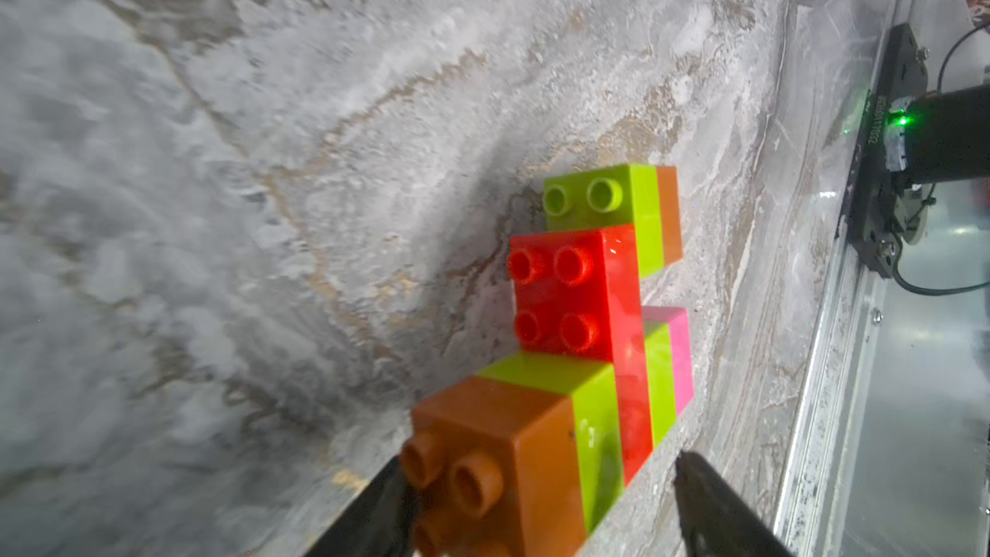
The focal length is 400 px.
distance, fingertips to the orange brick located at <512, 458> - 0.030 m
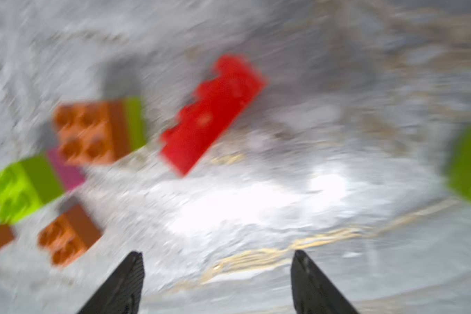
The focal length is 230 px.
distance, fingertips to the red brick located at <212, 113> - 0.063 m
